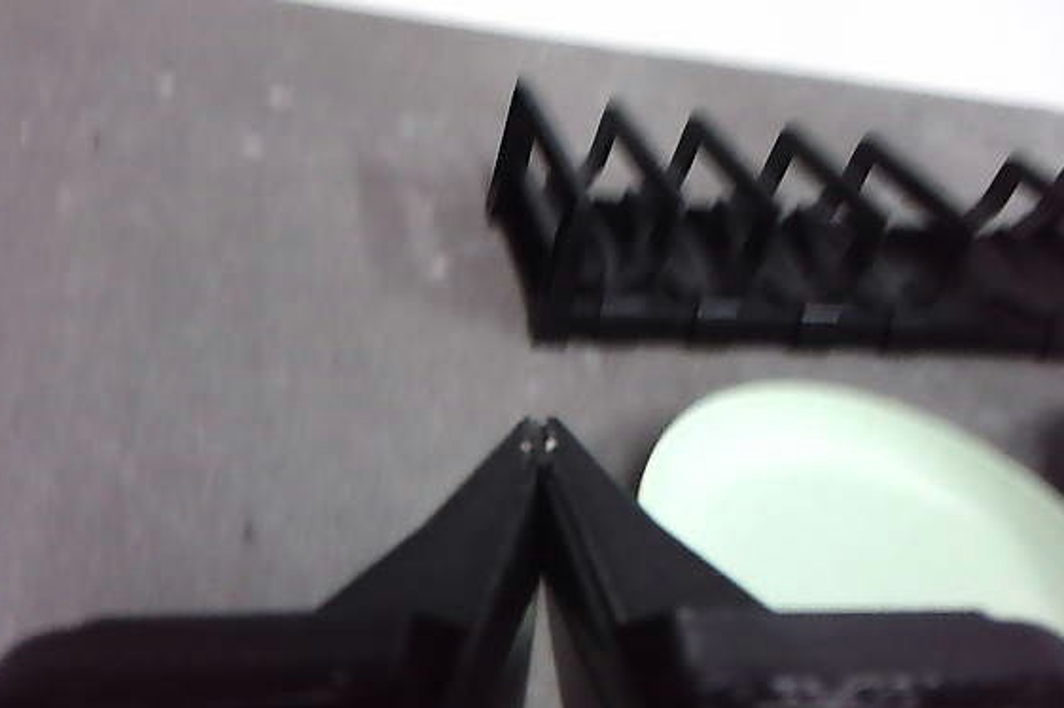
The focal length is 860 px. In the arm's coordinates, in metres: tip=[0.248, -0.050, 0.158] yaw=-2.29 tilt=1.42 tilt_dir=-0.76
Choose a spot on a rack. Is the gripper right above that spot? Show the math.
Rack: pixel (809, 290)
Spot straight below the gripper: below the image
Offset right in the image ≈ 0.167 m
Offset up in the image ≈ 0.279 m
Image right, in the arm's axes = (cos(yaw), sin(yaw)) = (cos(-2.29), sin(-2.29)) = (-0.659, -0.752)
Image up, in the arm's axes = (-sin(yaw), cos(yaw)) = (0.752, -0.659)
Move = offset right * image right + offset up * image up = 0.167 * (-0.659, -0.752) + 0.279 * (0.752, -0.659) = (0.100, -0.309) m
Target = tip + move = (0.248, -0.050) + (0.100, -0.309) = (0.348, -0.359) m
Distance to move = sqrt(0.100^2 + (-0.309)^2) = 0.325 m
Lined up (within 0.02 m)? 0.325 >= 0.02, so no
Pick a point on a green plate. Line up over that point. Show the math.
Green plate: pixel (866, 510)
Spot straight below the gripper: below the image
Offset right in the image ≈ 0.170 m
Offset up in the image ≈ 0.158 m
Image right, in the arm's axes = (cos(yaw), sin(yaw)) = (cos(-2.29), sin(-2.29)) = (-0.659, -0.752)
Image up, in the arm's axes = (-sin(yaw), cos(yaw)) = (0.752, -0.659)
Move = offset right * image right + offset up * image up = 0.170 * (-0.659, -0.752) + 0.158 * (0.752, -0.659) = (0.007, -0.232) m
Target = tip + move = (0.248, -0.050) + (0.007, -0.232) = (0.255, -0.282) m
Distance to move = sqrt(0.007^2 + (-0.232)^2) = 0.232 m
Lined up before moving (within 0.02 m)? 0.232 >= 0.02, so no
